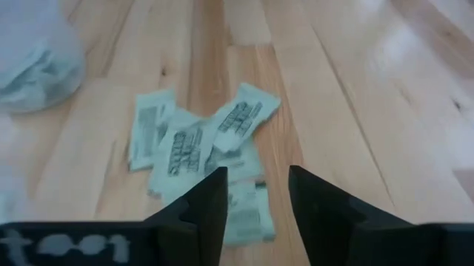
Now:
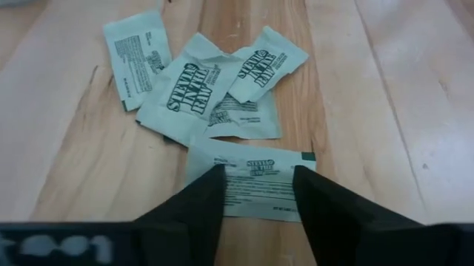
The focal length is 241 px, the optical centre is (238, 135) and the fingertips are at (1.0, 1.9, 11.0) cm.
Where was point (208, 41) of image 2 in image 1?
[188, 112]
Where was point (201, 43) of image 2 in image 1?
[182, 115]
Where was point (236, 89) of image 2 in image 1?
[219, 143]
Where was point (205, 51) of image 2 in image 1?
[187, 120]
